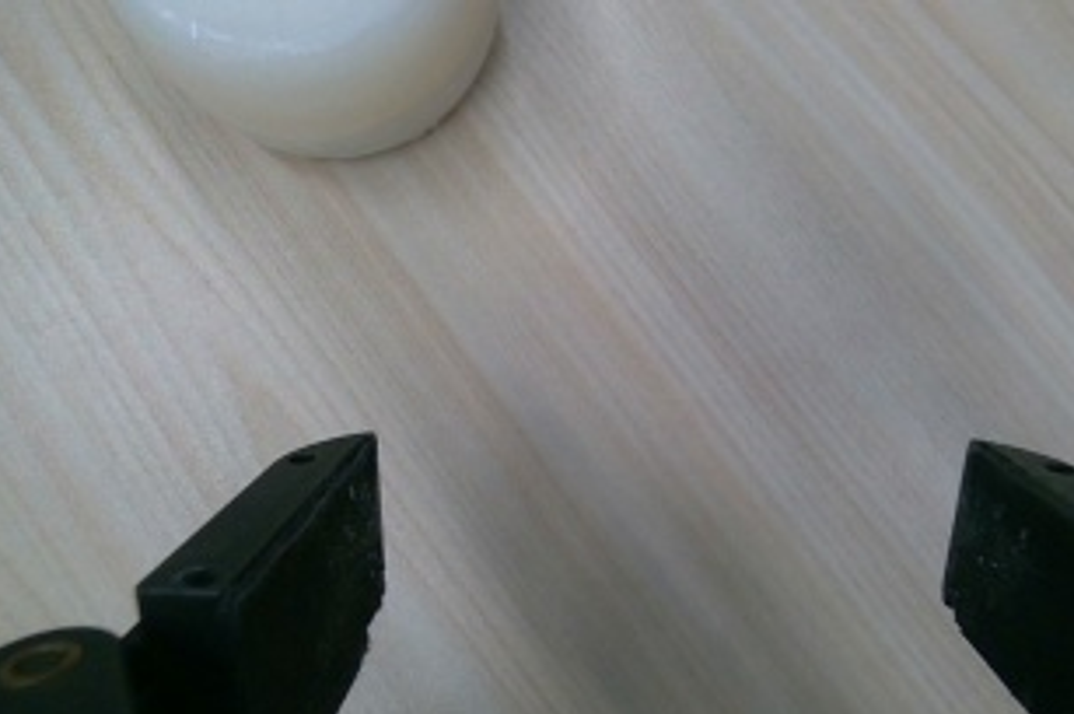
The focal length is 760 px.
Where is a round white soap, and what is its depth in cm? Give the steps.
Pixel: (337, 78)
Edges: (169, 78), (474, 78)
Apparent span = 474 − 169 = 305 px
True span ≈ 5.0 cm
Depth = focal length × true span / apparent span = 760 × 5.0 / 305 = 12.5 cm
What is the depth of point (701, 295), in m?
0.15
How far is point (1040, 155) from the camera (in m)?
0.15
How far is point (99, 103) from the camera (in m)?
0.15
